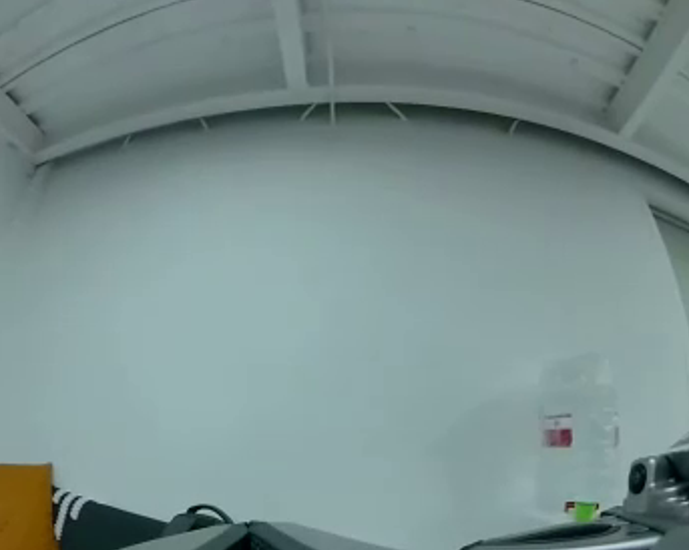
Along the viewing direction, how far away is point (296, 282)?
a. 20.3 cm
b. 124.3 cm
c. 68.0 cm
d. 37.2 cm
b
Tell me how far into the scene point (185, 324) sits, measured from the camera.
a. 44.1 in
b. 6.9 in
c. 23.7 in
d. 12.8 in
a
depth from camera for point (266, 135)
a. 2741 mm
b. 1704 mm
b
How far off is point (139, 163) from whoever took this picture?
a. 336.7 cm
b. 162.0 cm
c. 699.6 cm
b
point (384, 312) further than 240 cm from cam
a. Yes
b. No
b
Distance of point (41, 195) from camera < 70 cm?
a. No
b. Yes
a
